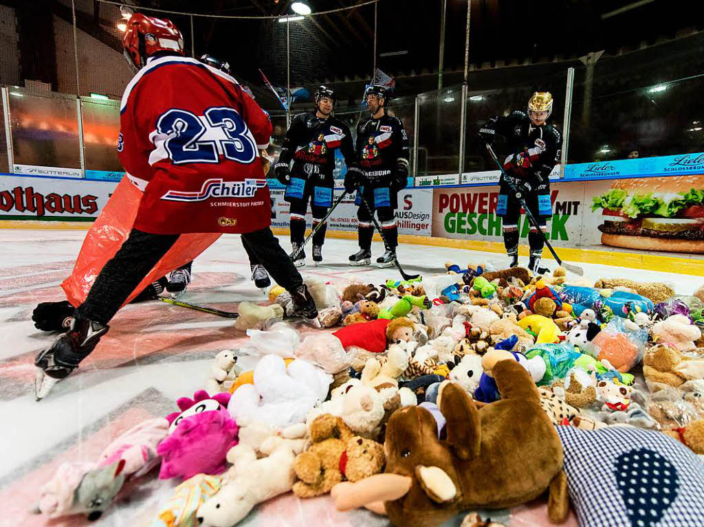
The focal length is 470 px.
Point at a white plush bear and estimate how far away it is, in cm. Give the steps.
Pixel: (280, 392)
Edges: (227, 409), (331, 375)
Size in pixels = sqrt((331 - 227)**2 + (409 - 375)**2) = 109 px
Actual size ~ 31.6 cm
Distance = focal length * actual size / size in pixels = 470 * 31.6 / 109 = 136.3 cm
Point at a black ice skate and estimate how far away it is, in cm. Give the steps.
Pixel: (66, 354)
Edges: (34, 396), (96, 322)
Size in pixels = sqrt((96 - 34)**2 + (396 - 322)**2) = 97 px
Actual size ~ 31.5 cm
Distance = focal length * actual size / size in pixels = 470 * 31.5 / 97 = 152.6 cm
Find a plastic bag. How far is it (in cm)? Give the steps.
Pixel: (113, 240)
Edges: (61, 284), (218, 233)
Size in pixels = sqrt((218 - 61)**2 + (284 - 233)**2) = 165 px
Actual size ~ 74.9 cm
Distance = focal length * actual size / size in pixels = 470 * 74.9 / 165 = 213.4 cm
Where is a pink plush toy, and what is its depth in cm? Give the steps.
Pixel: (198, 437)
Edges: (174, 477), (224, 391)
Size in pixels = sqrt((224 - 174)**2 + (477 - 391)**2) = 99 px
Actual size ~ 24.5 cm
Distance = focal length * actual size / size in pixels = 470 * 24.5 / 99 = 116.3 cm
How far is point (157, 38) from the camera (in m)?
1.86
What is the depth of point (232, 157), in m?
1.84
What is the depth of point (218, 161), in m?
1.79
